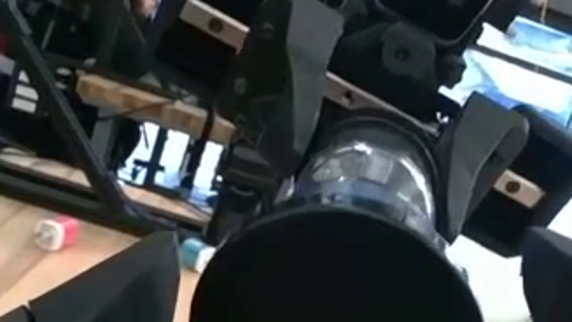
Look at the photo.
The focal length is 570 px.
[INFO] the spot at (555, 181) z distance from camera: 0.230 m
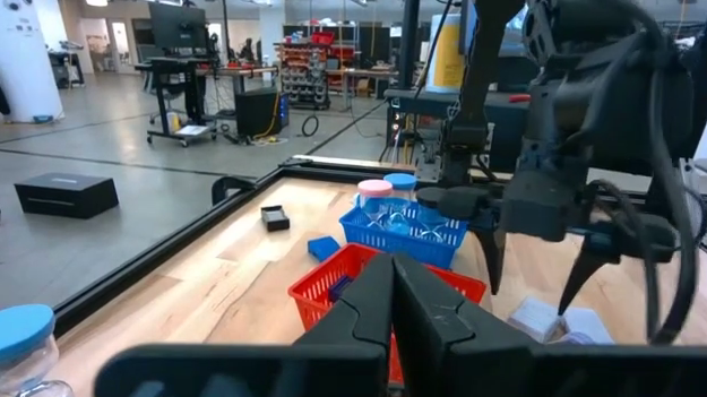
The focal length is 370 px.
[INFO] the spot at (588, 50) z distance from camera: 0.271 m
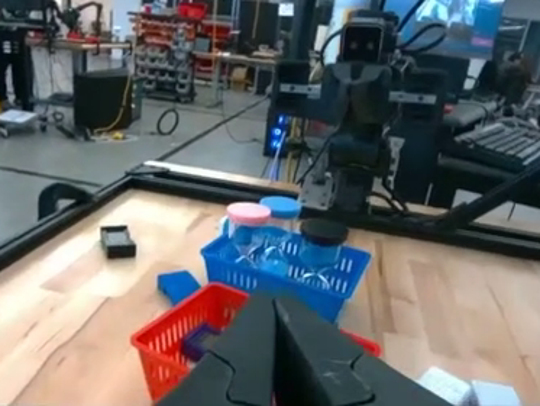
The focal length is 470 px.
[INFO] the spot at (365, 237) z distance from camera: 0.710 m
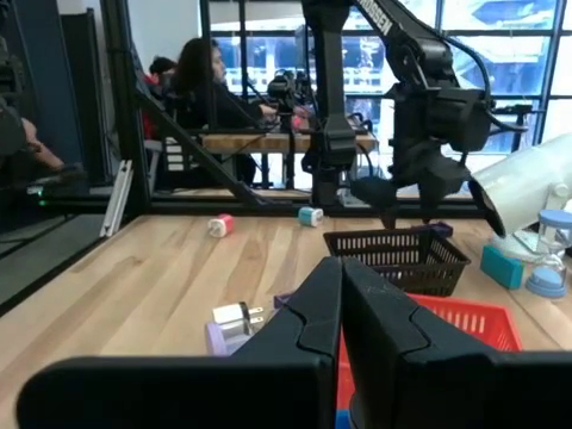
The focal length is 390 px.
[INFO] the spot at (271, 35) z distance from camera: 3.566 m
